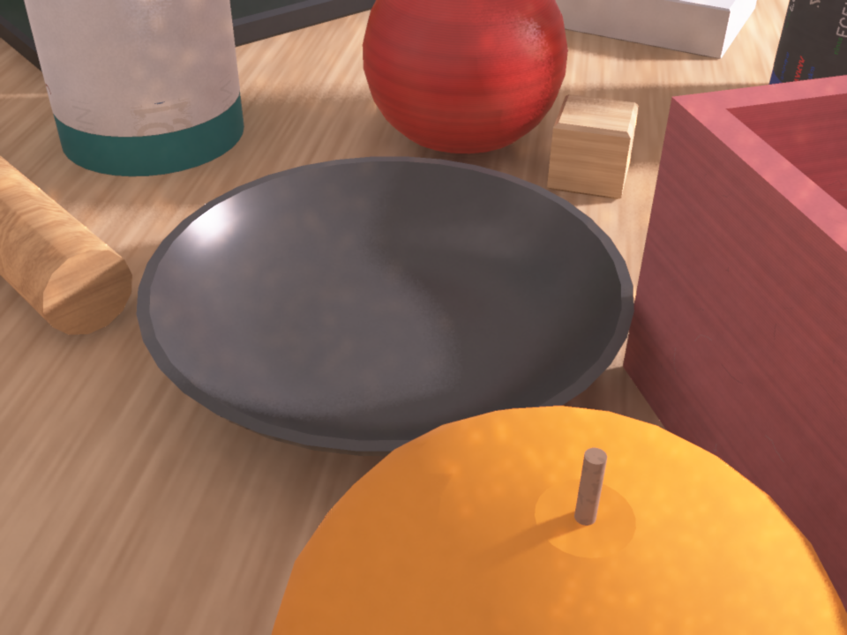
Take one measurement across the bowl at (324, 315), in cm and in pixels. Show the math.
Actual size ≈ 12.0 cm
Endpoints: (157, 364), (607, 234)
Size in the image = sqrt((607 - 157)^2 + (364 - 234)^2) = 468 px
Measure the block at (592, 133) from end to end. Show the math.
Actual size ≈ 3.2 cm
Endpoints: (584, 194), (598, 98)
Size in the image = sqrt((598 - 584)^2 + (194 - 98)^2) = 97 px
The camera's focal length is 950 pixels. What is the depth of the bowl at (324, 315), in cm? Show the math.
Depth = focal length * actual size / size in the image = 950 * 12.0 / 468 = 24.4 cm
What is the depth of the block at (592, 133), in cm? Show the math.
Depth = focal length * actual size / size in the image = 950 * 3.2 / 97 = 31.3 cm
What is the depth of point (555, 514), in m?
0.110
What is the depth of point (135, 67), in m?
0.297
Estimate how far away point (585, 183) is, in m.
0.310
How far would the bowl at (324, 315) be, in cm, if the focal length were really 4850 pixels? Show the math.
Depth = focal length * actual size / size in the image = 4850 * 12.0 / 468 = 124.4 cm
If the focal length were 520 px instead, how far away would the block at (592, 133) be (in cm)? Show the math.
Depth = focal length * actual size / size in the image = 520 * 3.2 / 97 = 17.2 cm
